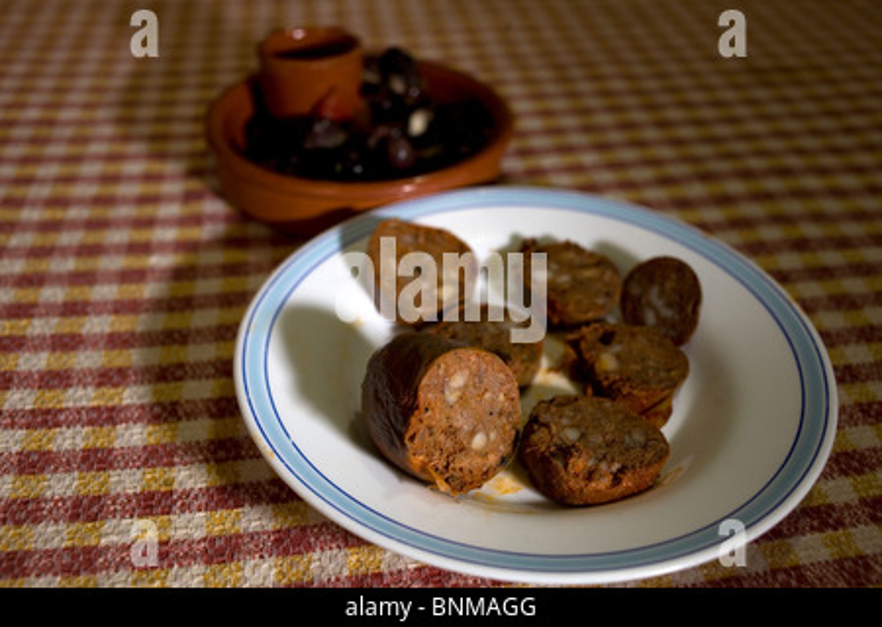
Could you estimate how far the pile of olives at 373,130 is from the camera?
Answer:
Looks like 52.5cm.
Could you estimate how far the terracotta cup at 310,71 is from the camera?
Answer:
Looks like 54.3cm.
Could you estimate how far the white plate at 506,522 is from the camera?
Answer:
Looks like 39.2cm.
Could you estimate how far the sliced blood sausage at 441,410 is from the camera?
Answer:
Looks like 40.2cm.
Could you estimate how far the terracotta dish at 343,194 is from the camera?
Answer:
Looks like 50.4cm.
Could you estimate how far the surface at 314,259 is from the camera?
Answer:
Looks like 47.5cm.
